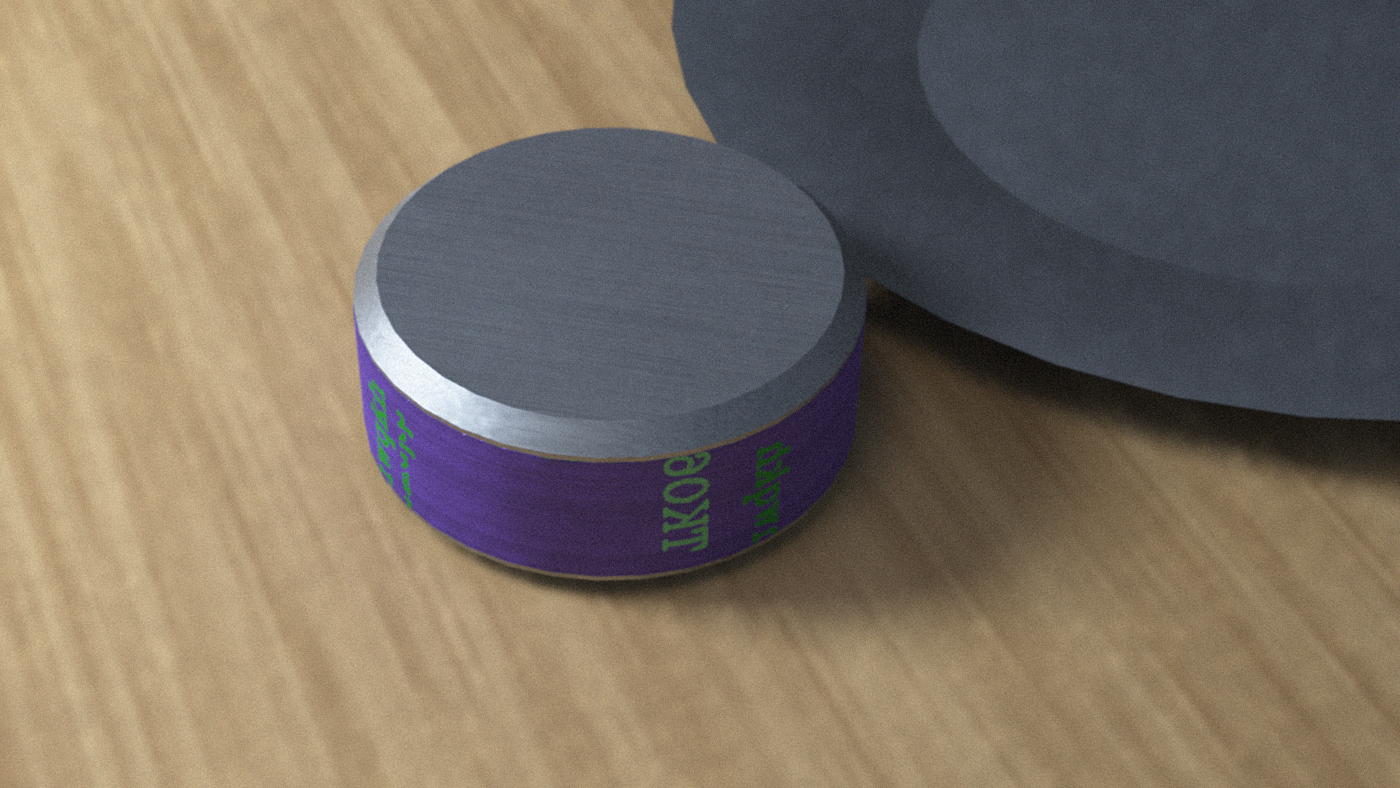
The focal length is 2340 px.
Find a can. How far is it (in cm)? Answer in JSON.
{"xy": [610, 352], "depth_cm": 36.9}
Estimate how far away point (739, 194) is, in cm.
40.1
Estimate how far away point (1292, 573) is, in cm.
38.5
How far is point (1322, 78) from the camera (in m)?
0.49
